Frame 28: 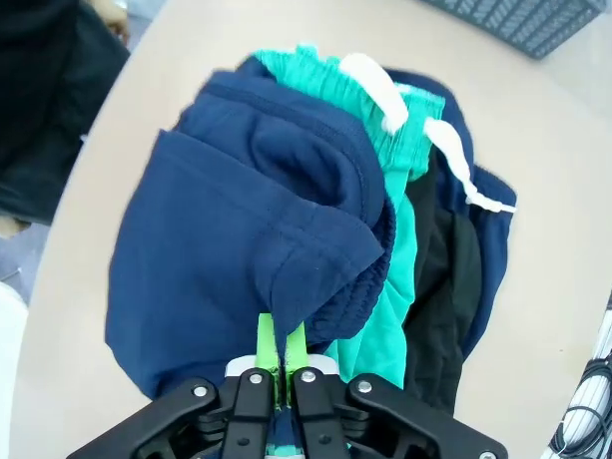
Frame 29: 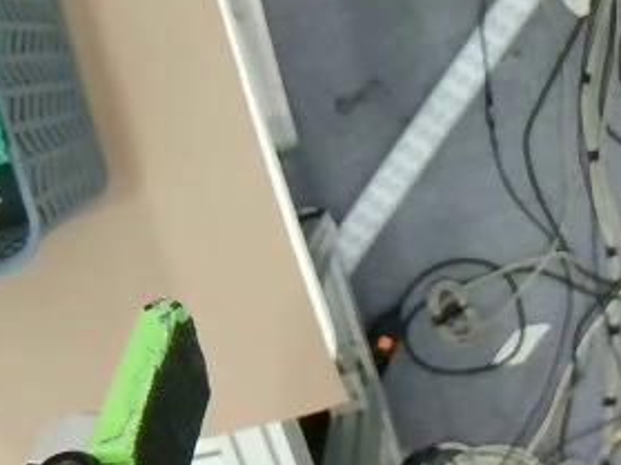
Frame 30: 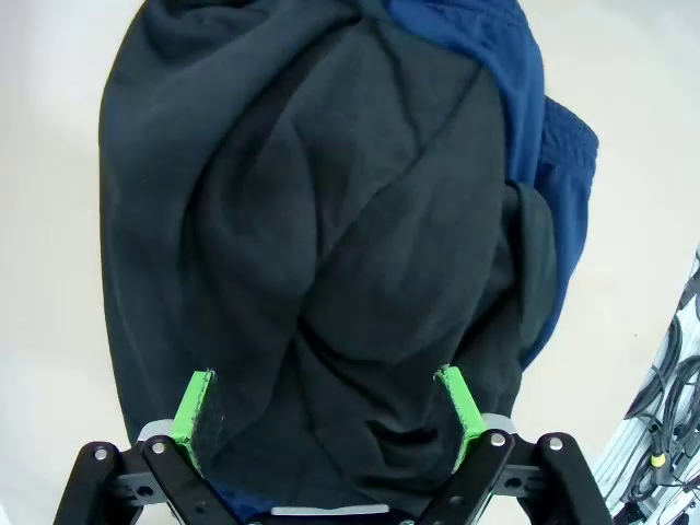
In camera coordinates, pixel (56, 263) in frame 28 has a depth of 12.1 inches.
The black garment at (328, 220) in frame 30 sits 5.4 inches from the camera.
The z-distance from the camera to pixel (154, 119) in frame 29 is 19.1 inches.
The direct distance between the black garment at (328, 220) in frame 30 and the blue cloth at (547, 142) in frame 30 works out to 5.5 inches.
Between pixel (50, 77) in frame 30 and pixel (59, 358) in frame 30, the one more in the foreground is pixel (50, 77) in frame 30.
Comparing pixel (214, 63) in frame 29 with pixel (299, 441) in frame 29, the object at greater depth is pixel (299, 441) in frame 29.
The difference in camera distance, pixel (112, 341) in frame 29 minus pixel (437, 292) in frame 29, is -34.6 inches.
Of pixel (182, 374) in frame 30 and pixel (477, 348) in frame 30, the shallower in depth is pixel (182, 374) in frame 30.
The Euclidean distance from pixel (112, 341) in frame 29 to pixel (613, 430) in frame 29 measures 46.1 inches.
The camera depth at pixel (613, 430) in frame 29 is 55.9 inches.
